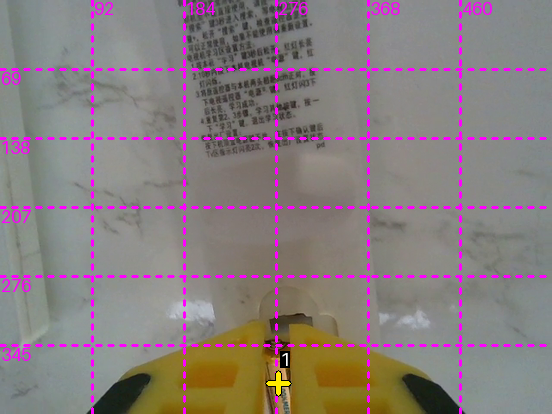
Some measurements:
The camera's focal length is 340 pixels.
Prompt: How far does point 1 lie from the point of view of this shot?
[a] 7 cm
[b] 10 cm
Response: [b]

